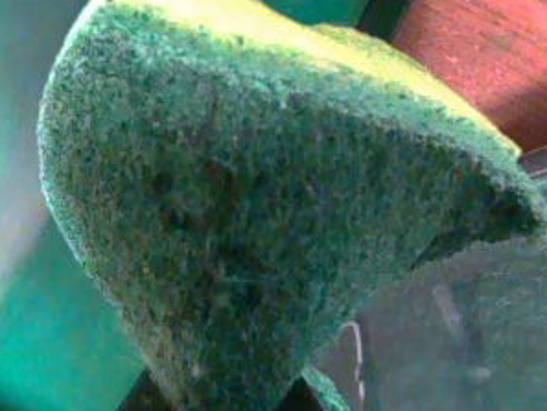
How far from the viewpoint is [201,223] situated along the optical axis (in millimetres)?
70

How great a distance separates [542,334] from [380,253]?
166mm

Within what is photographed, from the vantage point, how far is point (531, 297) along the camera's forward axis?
0.702ft

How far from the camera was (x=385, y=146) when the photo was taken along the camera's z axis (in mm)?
73

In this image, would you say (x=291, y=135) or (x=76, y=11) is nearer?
(x=291, y=135)

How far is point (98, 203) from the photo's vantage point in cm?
7.3

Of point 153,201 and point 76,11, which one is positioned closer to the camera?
point 153,201

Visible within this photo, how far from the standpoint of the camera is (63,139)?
7.3 centimetres

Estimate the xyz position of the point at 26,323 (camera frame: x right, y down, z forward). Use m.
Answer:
(-0.101, 0.048, 0.241)

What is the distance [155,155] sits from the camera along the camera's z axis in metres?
0.07

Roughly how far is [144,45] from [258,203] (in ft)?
0.08

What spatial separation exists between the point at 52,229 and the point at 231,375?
6.85 inches

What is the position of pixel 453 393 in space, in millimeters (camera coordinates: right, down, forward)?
(64, 67, 227)

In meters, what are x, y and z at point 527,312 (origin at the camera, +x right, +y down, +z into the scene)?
(0.086, 0.036, 0.216)

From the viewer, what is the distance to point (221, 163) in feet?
0.22

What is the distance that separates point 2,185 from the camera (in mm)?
224

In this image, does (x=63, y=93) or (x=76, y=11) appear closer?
(x=63, y=93)

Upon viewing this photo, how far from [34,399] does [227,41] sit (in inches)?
8.91

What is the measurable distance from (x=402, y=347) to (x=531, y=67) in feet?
0.35

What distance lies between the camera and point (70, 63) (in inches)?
2.86
